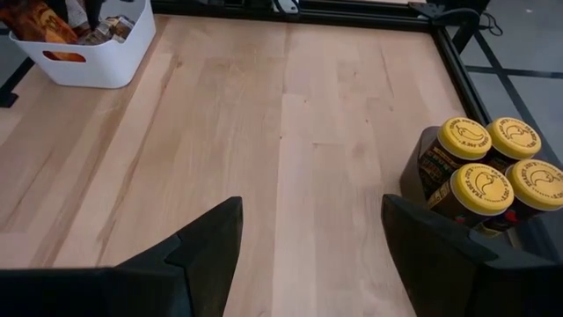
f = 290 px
How would the fingertips need to move, in centimeters along the camera axes x forward, y right, z up, to reach the yellow-lidded jar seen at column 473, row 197? Give x, y, z.
[13.7, 15.5, -1.5]
The yellow lid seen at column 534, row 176's position minus the fingertip position, in camera axes x forward, y right, z up, units of centimeters: what is it?
[15.0, 22.0, 0.3]
